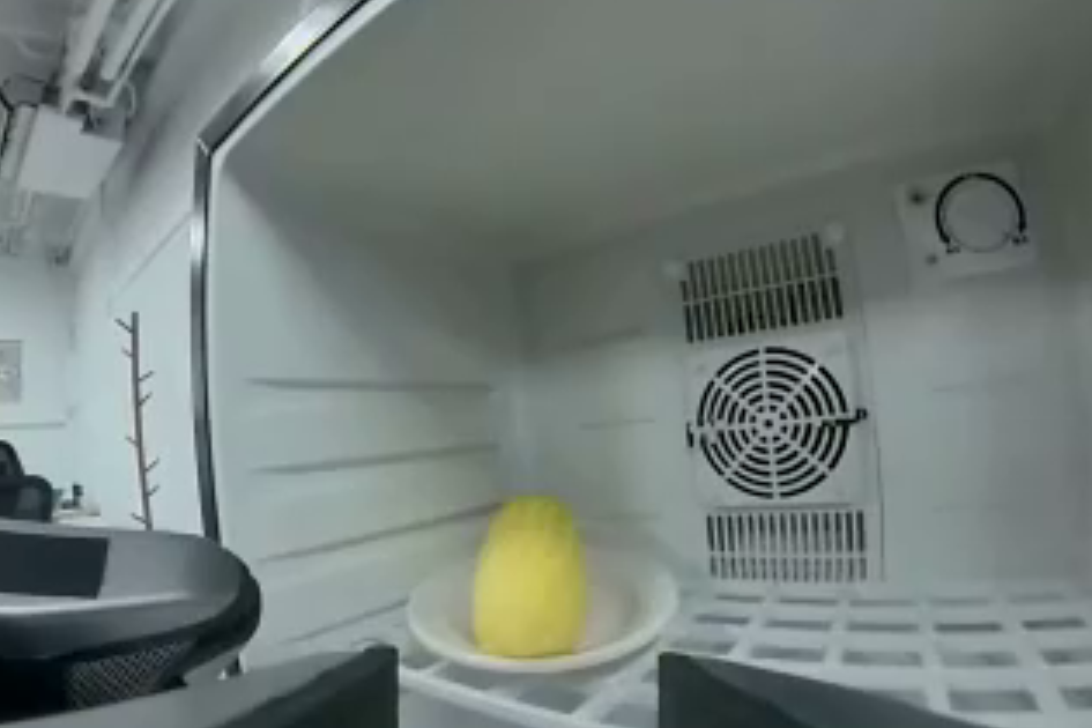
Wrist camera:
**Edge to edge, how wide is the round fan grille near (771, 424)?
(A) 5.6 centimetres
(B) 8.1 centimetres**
B

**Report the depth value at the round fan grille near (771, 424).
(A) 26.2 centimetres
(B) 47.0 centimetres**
A

